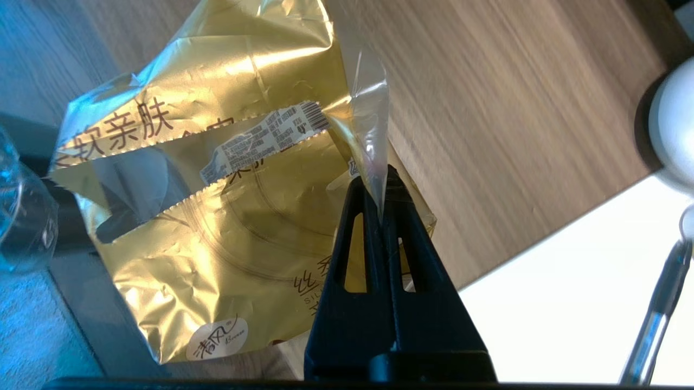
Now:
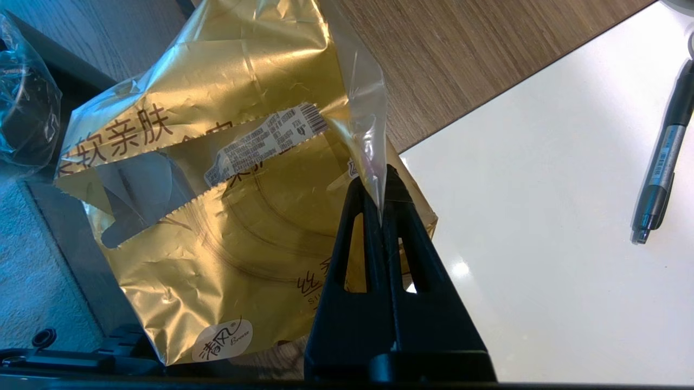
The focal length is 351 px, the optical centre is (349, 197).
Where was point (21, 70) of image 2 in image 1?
[18, 186]
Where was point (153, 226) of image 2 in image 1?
moved
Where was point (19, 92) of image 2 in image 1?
[16, 208]
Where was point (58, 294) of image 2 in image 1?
[66, 345]
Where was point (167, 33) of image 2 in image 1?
hidden
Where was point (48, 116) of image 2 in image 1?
[45, 223]
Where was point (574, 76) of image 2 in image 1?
[555, 245]
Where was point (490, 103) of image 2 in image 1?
[470, 273]
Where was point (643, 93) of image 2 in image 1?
[623, 262]
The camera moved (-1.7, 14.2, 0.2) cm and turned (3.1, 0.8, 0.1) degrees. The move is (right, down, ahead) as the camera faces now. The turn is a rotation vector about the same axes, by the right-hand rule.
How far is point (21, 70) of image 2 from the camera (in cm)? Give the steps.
Same point in image 1: (18, 186)
Lens distortion: small
Without the rotation = (18, 186) rotated by (-3.1, -0.8, -0.1) degrees = (9, 206)
Disparity in y = 206 - 70 = 136 px
Pixels from centre = 206 - 197 = 9 px
Depth = (focal length · move down - pixels from centre · move ahead) / disparity = (351 · 14.2 - 9 · 0.2) / 136 = (4984.2 - 1.8) / 136 = 4982.4 / 136 = 36.6 cm
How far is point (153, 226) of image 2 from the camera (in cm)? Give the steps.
Same point in image 1: it moved, so can't triangulate
Depth by eye ≈ 13.7 cm
